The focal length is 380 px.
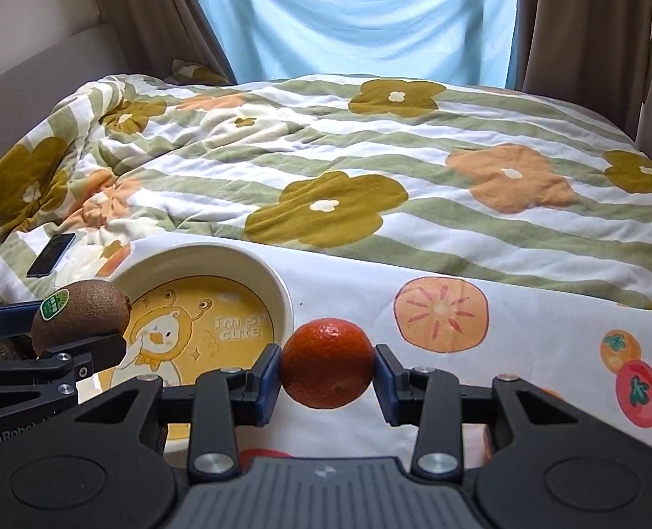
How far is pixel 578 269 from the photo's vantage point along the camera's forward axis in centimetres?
52.8

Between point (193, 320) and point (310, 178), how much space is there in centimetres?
55.0

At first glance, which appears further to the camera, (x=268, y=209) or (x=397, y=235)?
(x=268, y=209)

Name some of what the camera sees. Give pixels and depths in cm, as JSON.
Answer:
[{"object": "kiwi", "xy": [81, 314], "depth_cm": 16.2}, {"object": "small orange mandarin", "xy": [327, 363], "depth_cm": 12.0}]

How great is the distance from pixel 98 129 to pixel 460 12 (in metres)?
1.291

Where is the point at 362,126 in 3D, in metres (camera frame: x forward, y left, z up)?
(0.922, -0.093, 0.350)

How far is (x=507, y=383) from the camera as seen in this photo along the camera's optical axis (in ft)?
0.282

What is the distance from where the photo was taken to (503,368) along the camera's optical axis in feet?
0.838

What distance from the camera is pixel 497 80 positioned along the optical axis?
1.260m

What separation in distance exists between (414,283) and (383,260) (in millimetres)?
253

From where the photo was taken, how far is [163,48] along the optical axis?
4.571 feet

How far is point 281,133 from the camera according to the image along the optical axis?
950 mm

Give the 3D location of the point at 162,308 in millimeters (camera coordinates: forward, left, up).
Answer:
(320, 147, -40)

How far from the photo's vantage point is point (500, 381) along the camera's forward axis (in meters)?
0.088

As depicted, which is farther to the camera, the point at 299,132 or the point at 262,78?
the point at 262,78

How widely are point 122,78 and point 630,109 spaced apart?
184.8 cm

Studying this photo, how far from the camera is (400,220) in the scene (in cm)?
63.3

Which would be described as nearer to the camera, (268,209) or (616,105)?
(268,209)
